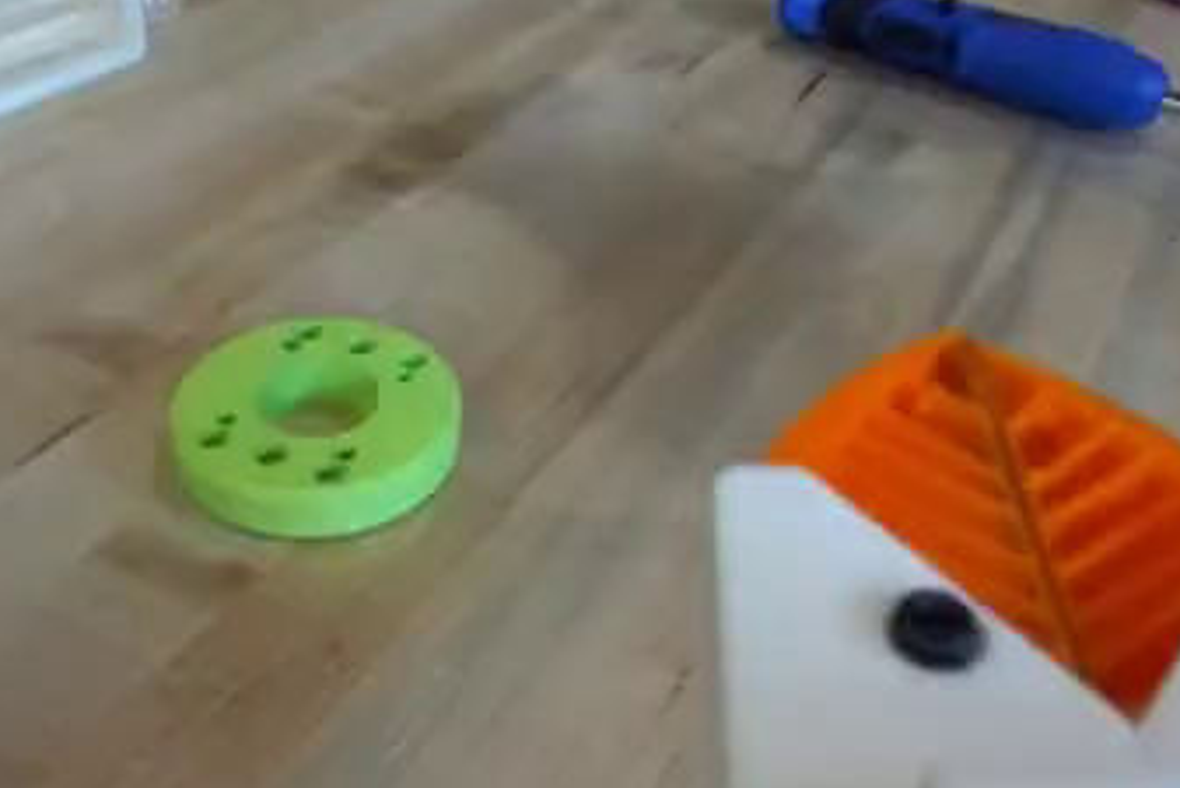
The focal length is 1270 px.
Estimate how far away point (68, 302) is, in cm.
46.0
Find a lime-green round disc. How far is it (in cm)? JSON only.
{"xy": [320, 404], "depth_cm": 41.2}
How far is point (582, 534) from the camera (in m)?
0.392
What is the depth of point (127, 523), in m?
0.378
